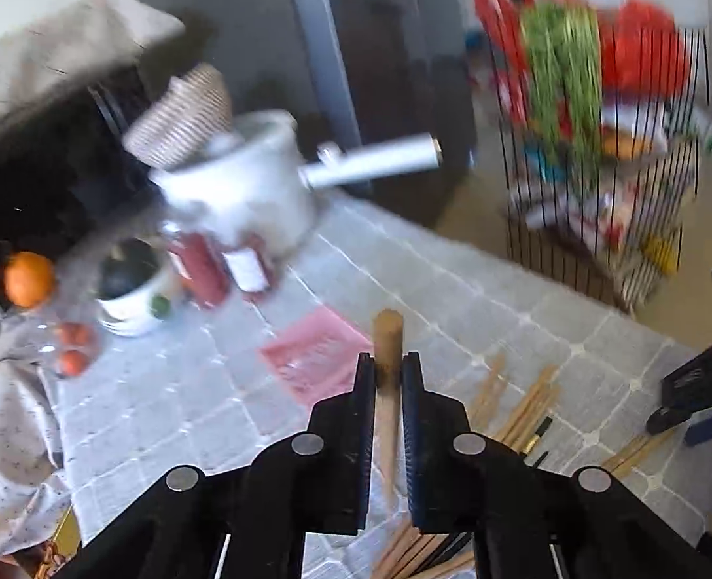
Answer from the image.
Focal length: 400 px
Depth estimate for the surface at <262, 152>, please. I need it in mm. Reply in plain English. The distance from the camera to the surface at <262, 152> is 513 mm.
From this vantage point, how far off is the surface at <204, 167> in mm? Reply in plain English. Along the camera's viewing axis, the surface at <204, 167> is 497 mm out.
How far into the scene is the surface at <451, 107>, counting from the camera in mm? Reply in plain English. From the viewpoint of this photo, the surface at <451, 107> is 1144 mm away.
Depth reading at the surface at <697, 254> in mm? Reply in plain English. Relative to the camera, the surface at <697, 254> sits at a depth of 780 mm.
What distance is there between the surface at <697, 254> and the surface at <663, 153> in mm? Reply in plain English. In the real scene, the surface at <697, 254> and the surface at <663, 153> are separated by 590 mm, point to point.
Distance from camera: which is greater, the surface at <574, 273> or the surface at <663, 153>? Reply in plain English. Out of the surface at <574, 273> and the surface at <663, 153>, the one further from the camera is the surface at <574, 273>.
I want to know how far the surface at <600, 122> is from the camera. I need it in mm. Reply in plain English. The surface at <600, 122> is at a depth of 406 mm.
